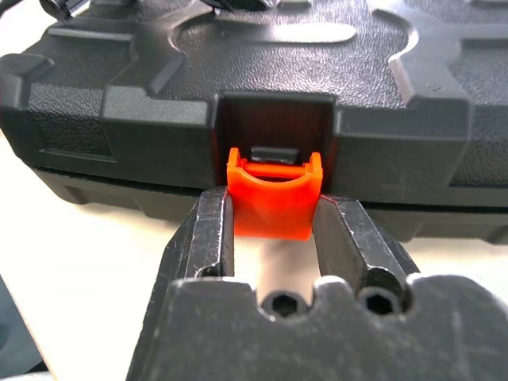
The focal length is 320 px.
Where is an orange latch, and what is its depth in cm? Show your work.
Position in the image: (272, 209)
Opposite edges: (229, 191), (318, 197)
Apparent span = sqrt((318 - 229)^2 + (197 - 191)^2) = 89 px
True span ≈ 2.9 cm
Distance from the camera = focal length * true span / apparent span = 320 * 2.9 / 89 = 10.4 cm
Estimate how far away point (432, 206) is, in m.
0.108
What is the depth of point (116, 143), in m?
0.108
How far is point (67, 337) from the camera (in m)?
0.117
